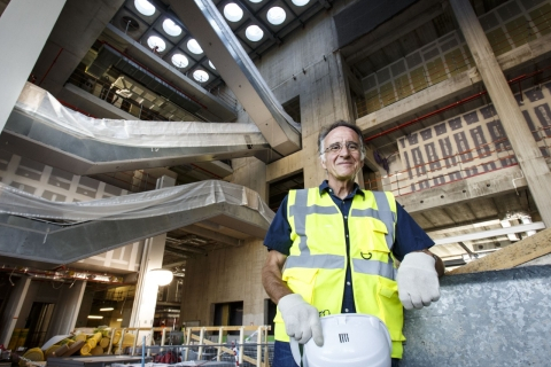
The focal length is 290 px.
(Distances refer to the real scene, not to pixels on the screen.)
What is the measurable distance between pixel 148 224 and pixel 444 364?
7331 mm

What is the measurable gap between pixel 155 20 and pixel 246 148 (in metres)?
8.61

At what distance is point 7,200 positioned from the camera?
528cm

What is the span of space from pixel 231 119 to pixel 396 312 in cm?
1647

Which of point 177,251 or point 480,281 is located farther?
point 177,251

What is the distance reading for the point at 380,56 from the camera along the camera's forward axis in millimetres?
13691

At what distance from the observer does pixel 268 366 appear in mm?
6975

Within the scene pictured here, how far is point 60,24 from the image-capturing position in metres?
8.49

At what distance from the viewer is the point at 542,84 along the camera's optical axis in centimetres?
966

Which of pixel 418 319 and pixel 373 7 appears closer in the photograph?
pixel 418 319

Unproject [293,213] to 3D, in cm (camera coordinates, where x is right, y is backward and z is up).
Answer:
(9, -153, -16)

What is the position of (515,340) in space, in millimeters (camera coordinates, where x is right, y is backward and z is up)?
(961, -1142, -627)

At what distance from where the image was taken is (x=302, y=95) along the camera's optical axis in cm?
1368

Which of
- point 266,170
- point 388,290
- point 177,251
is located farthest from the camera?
point 177,251

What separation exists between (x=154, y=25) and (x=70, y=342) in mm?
13922

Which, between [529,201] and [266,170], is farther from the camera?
[266,170]

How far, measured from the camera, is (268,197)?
1390cm

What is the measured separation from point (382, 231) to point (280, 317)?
63cm

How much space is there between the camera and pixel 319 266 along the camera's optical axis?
130 cm

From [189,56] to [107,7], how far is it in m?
7.25

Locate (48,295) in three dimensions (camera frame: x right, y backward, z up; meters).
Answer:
(-10.32, -12.86, -5.10)

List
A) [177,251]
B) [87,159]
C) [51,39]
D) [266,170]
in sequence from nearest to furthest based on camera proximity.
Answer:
1. [87,159]
2. [51,39]
3. [266,170]
4. [177,251]

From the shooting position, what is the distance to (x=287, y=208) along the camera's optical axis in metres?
1.59
